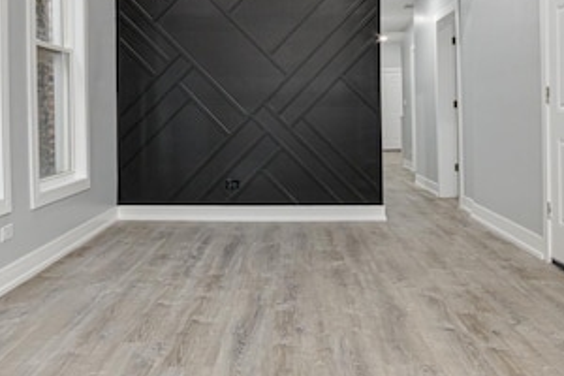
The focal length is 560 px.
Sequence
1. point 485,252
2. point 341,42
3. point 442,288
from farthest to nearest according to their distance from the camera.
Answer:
1. point 341,42
2. point 485,252
3. point 442,288

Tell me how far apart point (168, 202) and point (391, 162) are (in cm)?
672

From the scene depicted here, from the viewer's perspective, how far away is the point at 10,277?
3296mm

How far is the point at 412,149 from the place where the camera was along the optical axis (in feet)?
28.5

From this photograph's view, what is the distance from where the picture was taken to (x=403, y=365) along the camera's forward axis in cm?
231

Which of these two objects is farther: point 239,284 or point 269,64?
point 269,64

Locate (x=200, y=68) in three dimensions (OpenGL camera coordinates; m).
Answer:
(-0.76, 1.12, -5.10)

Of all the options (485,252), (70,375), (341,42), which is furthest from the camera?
(341,42)

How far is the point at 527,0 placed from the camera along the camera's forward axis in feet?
12.8

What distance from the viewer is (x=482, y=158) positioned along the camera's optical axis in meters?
5.06

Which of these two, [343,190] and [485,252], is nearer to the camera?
[485,252]

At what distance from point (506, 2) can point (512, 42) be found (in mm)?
345

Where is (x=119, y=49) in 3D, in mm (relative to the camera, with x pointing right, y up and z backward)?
(-1522, 1301, -5120)

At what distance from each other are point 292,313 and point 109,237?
225 centimetres

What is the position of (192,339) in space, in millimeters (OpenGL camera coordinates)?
(-394, -653, -2579)

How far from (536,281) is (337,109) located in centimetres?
238

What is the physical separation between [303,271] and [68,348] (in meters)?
1.56

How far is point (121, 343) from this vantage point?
2548 millimetres

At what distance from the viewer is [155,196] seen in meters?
5.28

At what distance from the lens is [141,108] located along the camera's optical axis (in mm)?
5173

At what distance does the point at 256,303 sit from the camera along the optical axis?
3046 mm

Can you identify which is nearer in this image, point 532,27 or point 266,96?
point 532,27

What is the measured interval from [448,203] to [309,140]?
1984 millimetres
